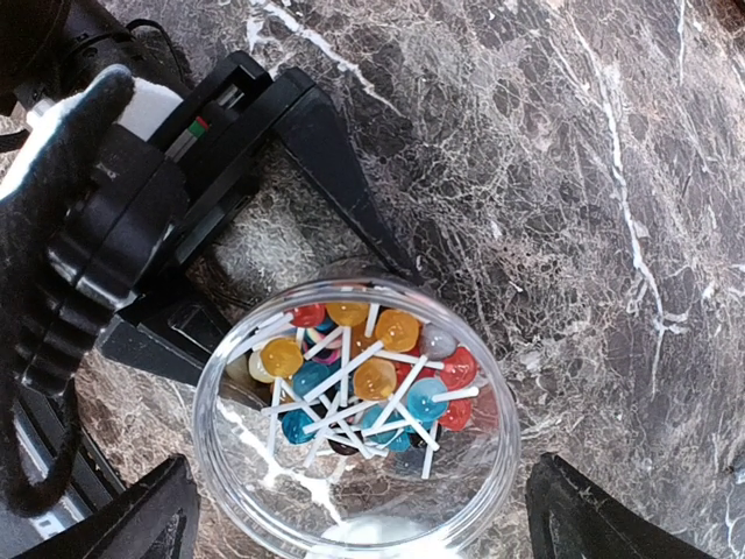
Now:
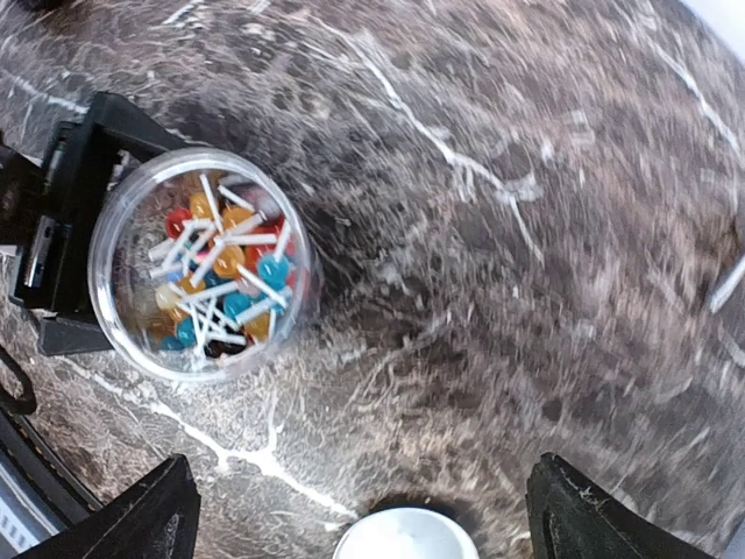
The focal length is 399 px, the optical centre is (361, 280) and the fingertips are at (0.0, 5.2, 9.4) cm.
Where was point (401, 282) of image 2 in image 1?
[537, 375]
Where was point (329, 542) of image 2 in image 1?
out of view
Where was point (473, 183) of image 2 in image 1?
[642, 297]
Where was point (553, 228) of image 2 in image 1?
[677, 367]
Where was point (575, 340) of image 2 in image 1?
[636, 471]
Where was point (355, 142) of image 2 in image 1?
[563, 199]
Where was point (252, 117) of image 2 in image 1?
[461, 101]
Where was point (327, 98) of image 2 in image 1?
[554, 126]
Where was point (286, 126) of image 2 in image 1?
[499, 137]
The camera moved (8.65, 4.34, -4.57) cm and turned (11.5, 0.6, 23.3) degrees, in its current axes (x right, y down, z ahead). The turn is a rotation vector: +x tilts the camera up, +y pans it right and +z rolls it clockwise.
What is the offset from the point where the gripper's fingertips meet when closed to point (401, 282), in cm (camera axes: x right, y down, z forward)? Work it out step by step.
Match in image 1: (537, 375)
Lens distortion: too large to triangulate
Depth ≈ 22.7 cm
Right of the camera = (x - centre x) * depth / focal length = (401 - 361) * 22.7 / 399 = 2.3 cm
Down from the camera = (y - centre y) * depth / focal length = (282 - 280) * 22.7 / 399 = 0.1 cm
From the fingertips = (right, down, depth) - fingertips = (2.3, 0.1, 22.7) - (0.0, 5.2, 9.4) = (2.3, -5.1, 13.3) cm
Would closing now pinch that exact spot? no
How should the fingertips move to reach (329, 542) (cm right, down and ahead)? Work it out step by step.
Match in image 1: out of view, so can't triangulate
Depth ≈ 20.9 cm
Right of the camera ≈ -2.0 cm
Down from the camera ≈ 16.1 cm
From the fingertips = (right, down, depth) - fingertips = (-2.0, 16.1, 20.9) - (0.0, 5.2, 9.4) = (-2.0, 10.9, 11.5) cm
Would closing now pinch that exact spot? no
